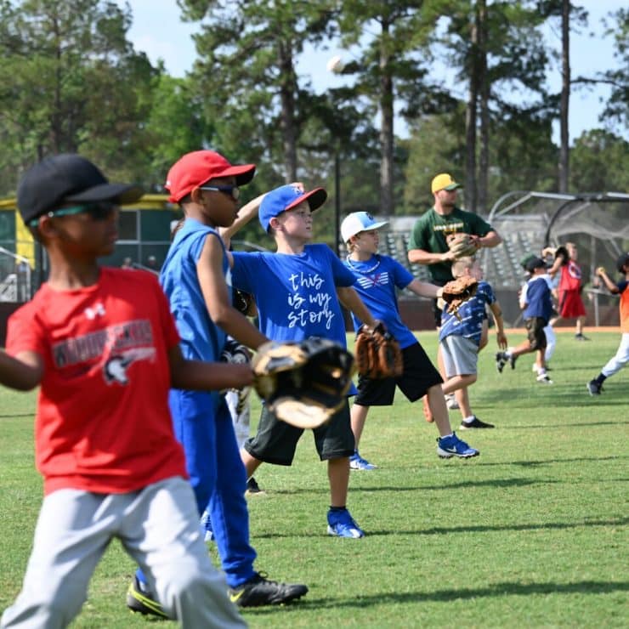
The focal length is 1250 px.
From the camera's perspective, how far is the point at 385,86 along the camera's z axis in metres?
42.9

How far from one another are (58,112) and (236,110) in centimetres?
1295

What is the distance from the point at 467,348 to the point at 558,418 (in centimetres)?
171

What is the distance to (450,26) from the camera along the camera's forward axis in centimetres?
4241

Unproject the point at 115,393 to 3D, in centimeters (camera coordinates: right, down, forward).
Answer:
(-59, 23, 372)

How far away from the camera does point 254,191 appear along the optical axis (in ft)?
239

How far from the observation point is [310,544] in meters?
6.57

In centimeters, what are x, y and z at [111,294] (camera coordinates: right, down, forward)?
(-61, -6, 378)

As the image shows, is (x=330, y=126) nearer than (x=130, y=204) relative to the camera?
No

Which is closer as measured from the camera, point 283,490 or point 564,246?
point 283,490

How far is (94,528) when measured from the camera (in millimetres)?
3672

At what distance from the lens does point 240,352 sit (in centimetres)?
566

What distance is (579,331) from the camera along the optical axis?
26688mm

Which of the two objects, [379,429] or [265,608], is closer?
[265,608]

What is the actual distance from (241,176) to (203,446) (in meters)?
1.14

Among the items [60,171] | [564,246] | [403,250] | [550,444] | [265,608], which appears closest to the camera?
[60,171]

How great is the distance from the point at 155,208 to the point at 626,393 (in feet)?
100

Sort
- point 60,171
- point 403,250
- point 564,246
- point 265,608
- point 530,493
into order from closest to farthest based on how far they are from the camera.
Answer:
point 60,171, point 265,608, point 530,493, point 564,246, point 403,250

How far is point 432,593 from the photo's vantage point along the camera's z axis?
5.43 meters

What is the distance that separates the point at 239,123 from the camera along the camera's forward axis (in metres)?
44.4

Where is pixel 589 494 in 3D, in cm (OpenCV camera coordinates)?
(175, 114, 794)

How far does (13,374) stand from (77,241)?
49cm

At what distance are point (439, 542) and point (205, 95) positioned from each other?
37057 mm
